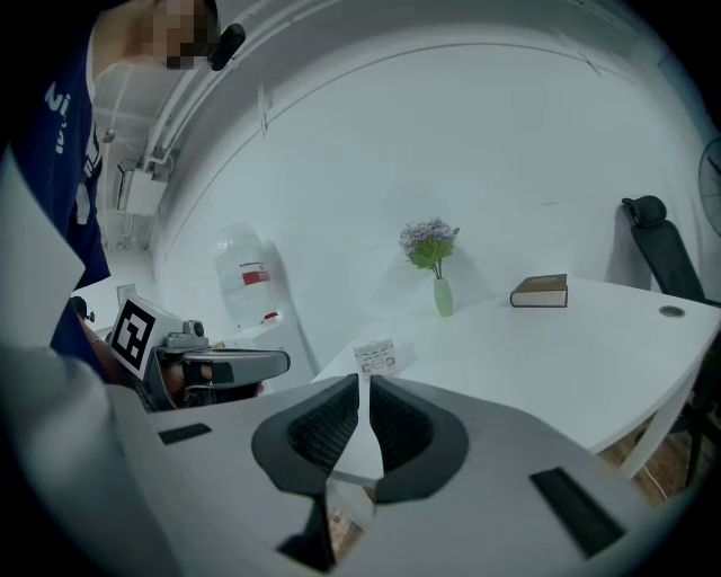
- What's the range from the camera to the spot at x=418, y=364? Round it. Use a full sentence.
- Looking through the camera, the spot at x=418, y=364 is about 33 cm away.
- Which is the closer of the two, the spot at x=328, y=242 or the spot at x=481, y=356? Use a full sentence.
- From the camera's viewpoint, the closer of the spot at x=328, y=242 and the spot at x=481, y=356 is the spot at x=481, y=356.
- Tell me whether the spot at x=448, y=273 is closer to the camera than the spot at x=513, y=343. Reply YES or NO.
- NO
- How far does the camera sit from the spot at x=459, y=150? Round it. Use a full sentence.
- The scene depth at the spot at x=459, y=150 is 54 cm.
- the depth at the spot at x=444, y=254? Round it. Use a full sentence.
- The camera is separated from the spot at x=444, y=254 by 48 cm.
